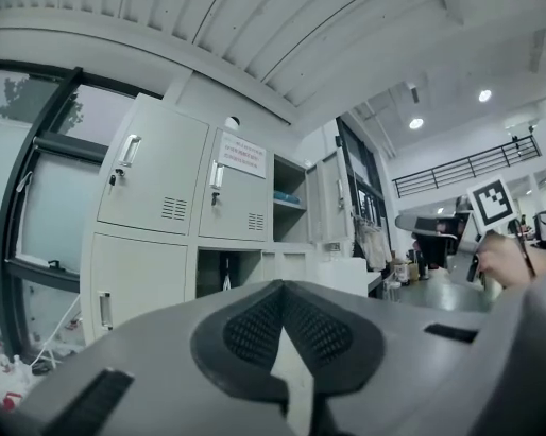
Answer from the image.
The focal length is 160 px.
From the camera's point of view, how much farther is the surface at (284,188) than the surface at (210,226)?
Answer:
577 mm
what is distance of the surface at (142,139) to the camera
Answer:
389 mm
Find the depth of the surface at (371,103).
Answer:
3539 mm
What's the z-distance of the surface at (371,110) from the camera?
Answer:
3574 mm
